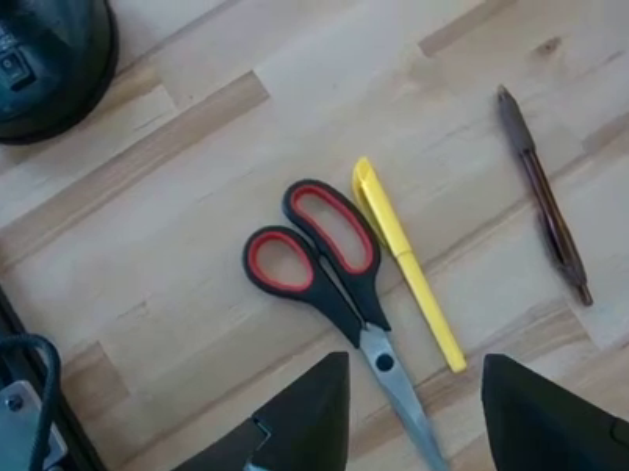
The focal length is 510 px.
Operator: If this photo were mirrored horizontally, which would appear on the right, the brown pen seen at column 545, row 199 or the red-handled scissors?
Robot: The red-handled scissors.
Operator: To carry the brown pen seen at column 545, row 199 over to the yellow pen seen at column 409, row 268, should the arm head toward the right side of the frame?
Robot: No.
